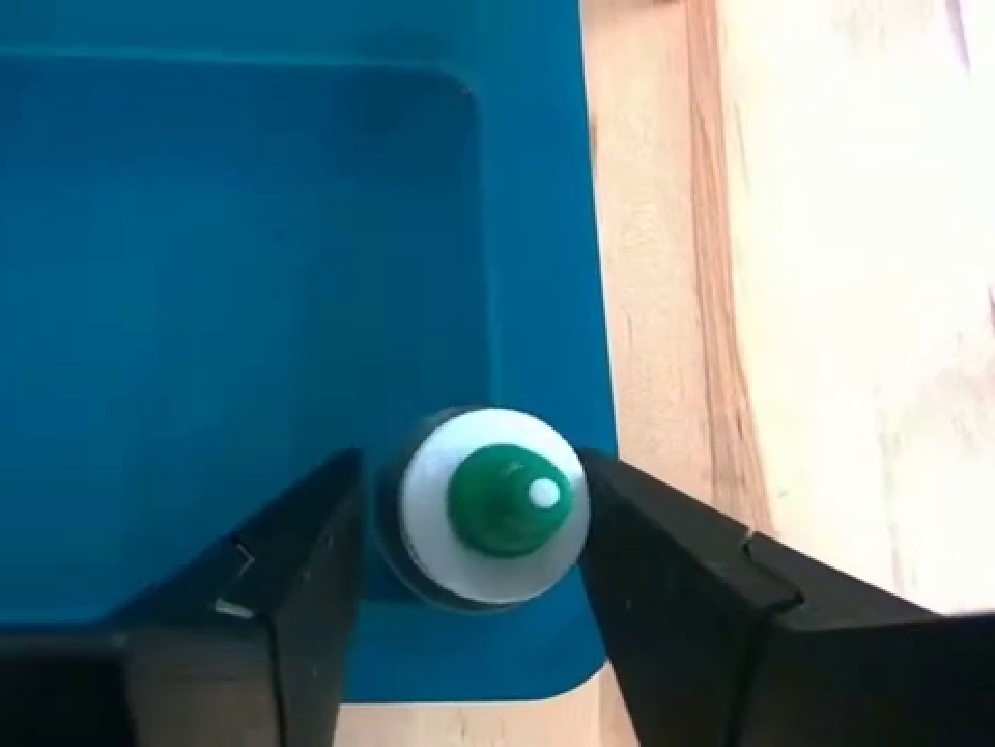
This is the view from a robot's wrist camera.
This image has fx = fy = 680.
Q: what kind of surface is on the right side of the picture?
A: light wood
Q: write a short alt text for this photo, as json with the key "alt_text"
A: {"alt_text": "a round white item with a green pointed top between two black gripper fingers"}
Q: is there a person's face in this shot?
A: no, there isn't
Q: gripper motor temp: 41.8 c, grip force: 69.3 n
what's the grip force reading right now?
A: 69.3 n
